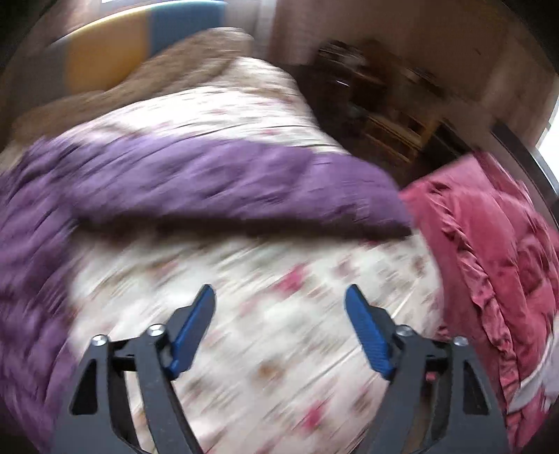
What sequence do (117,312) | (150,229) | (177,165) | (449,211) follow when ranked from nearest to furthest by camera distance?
(117,312) → (150,229) → (177,165) → (449,211)

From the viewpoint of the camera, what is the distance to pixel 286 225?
0.207m

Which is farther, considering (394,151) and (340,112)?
(340,112)

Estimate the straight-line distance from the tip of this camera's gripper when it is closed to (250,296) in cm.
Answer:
4.3

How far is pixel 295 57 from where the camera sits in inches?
36.50

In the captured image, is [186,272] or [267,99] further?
[267,99]

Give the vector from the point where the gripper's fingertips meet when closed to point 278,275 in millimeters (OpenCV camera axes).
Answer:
(-2, -2, 49)

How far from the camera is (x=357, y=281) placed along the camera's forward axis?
18.3 centimetres

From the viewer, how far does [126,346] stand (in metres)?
0.062

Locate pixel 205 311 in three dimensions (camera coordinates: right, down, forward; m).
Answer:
(-0.037, 0.038, 0.097)

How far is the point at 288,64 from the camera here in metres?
0.974

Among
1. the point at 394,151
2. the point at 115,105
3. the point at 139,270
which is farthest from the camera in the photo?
the point at 394,151

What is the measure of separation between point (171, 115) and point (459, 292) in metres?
0.672

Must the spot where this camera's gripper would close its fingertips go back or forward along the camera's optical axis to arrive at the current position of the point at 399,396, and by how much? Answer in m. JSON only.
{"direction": "back", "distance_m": 0.088}

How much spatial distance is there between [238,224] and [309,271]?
0.260 ft

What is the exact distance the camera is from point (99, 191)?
6.75 inches

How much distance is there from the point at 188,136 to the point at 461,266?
57.1cm

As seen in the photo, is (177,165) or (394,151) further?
(394,151)

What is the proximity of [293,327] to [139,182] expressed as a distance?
0.205 metres

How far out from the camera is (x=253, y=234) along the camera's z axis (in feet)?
0.655

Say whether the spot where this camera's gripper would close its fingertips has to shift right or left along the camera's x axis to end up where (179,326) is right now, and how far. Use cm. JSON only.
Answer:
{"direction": "left", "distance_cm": 4.3}

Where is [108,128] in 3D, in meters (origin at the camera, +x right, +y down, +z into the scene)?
(-0.337, -0.209, 0.283)

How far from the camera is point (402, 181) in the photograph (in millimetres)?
1157

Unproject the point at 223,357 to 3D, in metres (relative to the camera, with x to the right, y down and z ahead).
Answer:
(-0.040, 0.088, 0.132)

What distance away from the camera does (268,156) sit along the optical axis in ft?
0.821

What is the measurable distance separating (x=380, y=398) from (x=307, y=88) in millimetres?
1586

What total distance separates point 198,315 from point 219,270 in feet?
0.285
